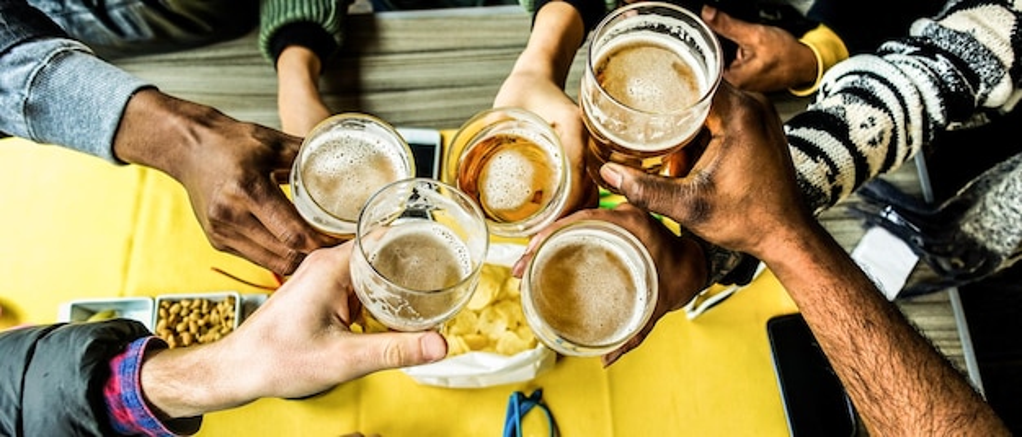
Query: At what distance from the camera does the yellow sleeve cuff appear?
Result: 94.0 centimetres.
